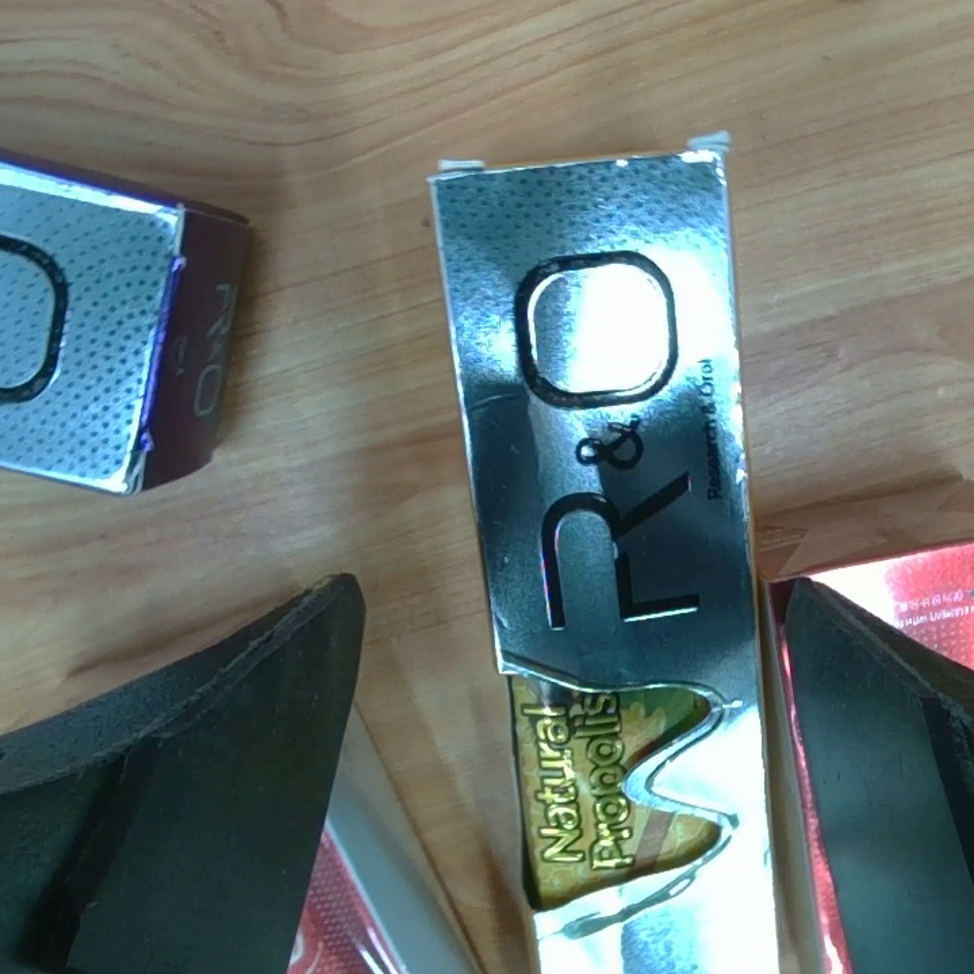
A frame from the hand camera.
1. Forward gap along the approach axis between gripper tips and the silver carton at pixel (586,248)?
0.035 metres
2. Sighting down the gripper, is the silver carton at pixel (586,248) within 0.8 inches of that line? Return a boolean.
false
